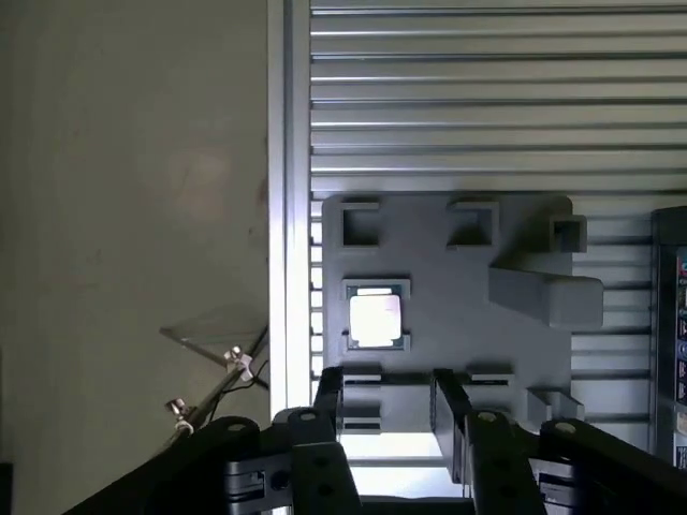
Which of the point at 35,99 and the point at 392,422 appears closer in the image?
the point at 392,422

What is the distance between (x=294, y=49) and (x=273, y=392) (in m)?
0.300

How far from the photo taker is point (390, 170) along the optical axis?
365mm

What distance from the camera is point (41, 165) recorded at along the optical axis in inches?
46.34

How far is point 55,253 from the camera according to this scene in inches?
46.43

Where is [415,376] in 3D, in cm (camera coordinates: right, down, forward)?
(6.3, 9.8, 36.3)

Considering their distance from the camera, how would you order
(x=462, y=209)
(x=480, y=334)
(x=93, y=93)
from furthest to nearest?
(x=93, y=93) → (x=480, y=334) → (x=462, y=209)

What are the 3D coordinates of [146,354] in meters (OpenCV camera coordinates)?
(-0.549, 0.258, 1.175)

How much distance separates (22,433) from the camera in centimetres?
119.9

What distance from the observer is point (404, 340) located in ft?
1.155

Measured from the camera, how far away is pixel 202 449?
9.3 cm

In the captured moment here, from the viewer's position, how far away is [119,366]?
1179mm

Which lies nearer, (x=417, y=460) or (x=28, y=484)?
(x=417, y=460)

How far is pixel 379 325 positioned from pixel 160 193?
3.301 feet

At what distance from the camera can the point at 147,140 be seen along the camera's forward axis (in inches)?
45.81

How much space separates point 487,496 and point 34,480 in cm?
156.3

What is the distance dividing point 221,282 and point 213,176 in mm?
294
